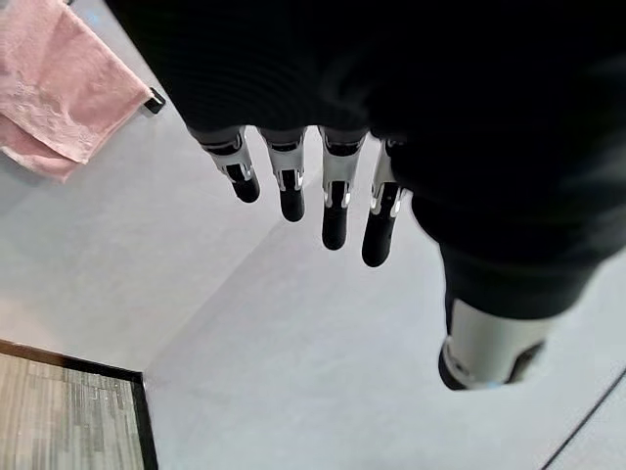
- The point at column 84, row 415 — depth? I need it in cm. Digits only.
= 93.1
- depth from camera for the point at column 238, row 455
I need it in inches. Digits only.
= 30.1
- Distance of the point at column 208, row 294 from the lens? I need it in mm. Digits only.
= 1120
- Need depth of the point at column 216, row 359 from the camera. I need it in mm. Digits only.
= 944
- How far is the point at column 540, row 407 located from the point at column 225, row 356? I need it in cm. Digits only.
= 78.9
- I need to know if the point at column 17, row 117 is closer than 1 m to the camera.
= yes
